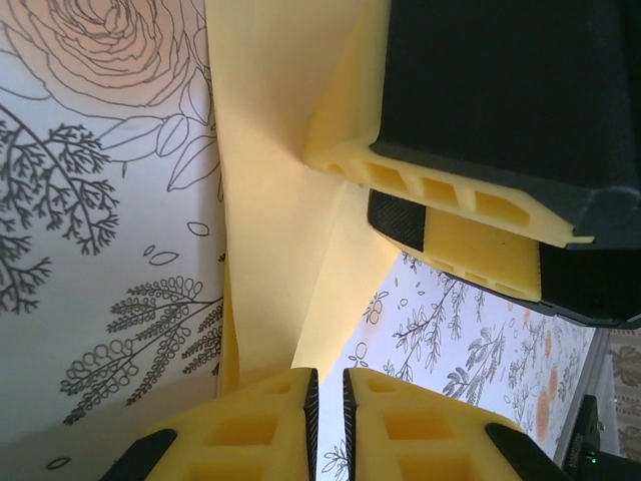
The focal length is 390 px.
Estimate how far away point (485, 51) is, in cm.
6.0
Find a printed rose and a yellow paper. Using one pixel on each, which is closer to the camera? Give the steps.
Printed rose: at (118, 59), depth ≈ 7.5 cm
Yellow paper: at (307, 261), depth ≈ 11.1 cm
Depths: 7.5 < 11.1
Answer: printed rose
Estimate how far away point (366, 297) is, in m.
0.133
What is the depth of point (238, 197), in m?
0.094
